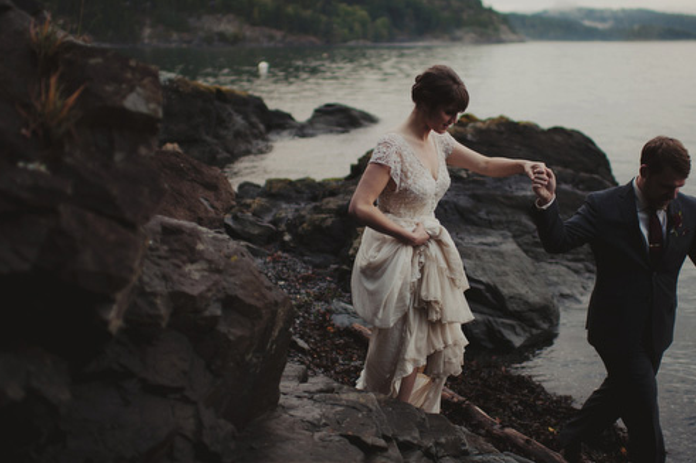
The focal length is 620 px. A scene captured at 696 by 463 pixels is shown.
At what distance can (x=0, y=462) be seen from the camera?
9.85ft

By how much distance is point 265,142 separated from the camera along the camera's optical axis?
29180mm

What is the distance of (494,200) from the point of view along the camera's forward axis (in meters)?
13.9

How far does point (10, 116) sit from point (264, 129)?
92.5 feet

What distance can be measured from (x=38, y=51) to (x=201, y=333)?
177 cm

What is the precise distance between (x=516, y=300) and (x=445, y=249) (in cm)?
554

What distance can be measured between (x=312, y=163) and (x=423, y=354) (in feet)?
66.4

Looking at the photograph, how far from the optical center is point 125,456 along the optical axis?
3.23m

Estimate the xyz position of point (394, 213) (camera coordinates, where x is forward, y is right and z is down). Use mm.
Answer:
(4997, 383, -152)

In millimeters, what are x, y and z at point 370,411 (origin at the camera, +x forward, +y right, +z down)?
(4632, 172, 1342)

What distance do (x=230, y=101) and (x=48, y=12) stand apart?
2681cm

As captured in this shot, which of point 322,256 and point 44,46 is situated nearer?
point 44,46

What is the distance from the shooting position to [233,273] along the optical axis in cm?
398

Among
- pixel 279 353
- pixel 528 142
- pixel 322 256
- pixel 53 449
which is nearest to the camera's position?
pixel 53 449

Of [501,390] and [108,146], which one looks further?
[501,390]

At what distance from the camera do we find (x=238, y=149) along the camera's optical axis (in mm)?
26575

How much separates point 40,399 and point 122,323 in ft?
1.69

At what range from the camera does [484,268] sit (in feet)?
34.4

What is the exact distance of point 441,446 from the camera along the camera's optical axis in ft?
15.9

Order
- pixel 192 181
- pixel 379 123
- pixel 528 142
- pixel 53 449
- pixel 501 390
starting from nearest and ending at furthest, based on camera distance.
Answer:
pixel 53 449
pixel 501 390
pixel 192 181
pixel 528 142
pixel 379 123

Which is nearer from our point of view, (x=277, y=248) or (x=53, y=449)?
(x=53, y=449)

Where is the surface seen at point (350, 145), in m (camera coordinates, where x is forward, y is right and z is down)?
(28.92, 0.15, -4.09)

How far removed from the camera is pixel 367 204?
15.3 feet
